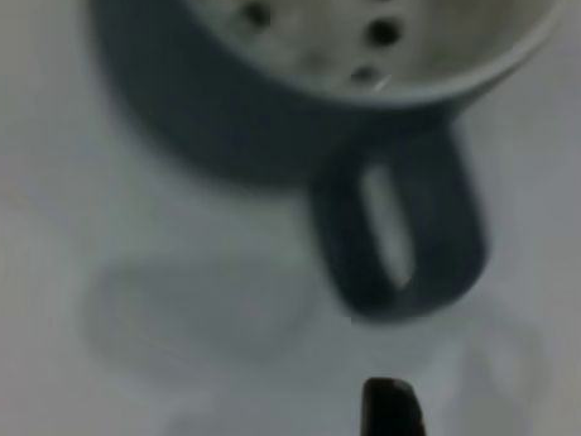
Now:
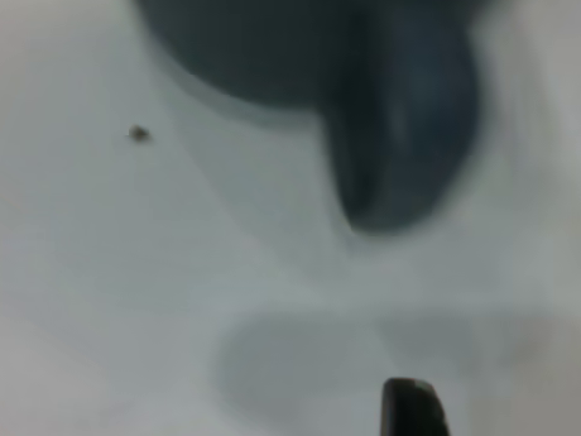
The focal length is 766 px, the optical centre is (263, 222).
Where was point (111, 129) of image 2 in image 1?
out of view
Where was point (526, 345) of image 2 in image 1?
out of view
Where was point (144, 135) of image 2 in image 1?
out of view
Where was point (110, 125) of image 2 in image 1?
out of view
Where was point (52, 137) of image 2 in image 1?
out of view
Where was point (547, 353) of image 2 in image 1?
out of view
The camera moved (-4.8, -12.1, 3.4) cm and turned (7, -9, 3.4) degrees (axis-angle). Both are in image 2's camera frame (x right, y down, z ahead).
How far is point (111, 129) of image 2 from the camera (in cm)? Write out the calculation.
Same point in image 1: out of view, so can't triangulate
Depth ~ 19.6 cm
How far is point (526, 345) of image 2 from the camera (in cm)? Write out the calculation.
Same point in image 1: out of view, so can't triangulate
Depth ~ 19.6 cm
